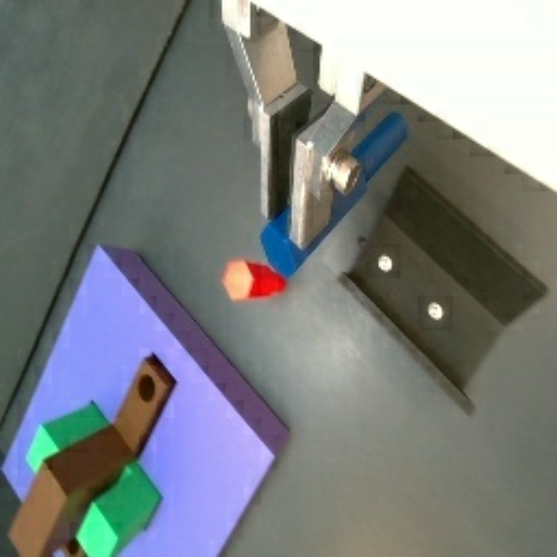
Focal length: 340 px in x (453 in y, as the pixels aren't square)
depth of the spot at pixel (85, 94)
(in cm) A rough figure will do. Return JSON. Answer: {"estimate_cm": 36}
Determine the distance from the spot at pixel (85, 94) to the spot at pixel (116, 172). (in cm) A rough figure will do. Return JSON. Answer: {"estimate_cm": 7}
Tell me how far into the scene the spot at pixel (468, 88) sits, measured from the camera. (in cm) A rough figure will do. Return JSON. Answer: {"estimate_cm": 6}
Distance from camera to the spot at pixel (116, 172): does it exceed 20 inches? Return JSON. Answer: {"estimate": false}
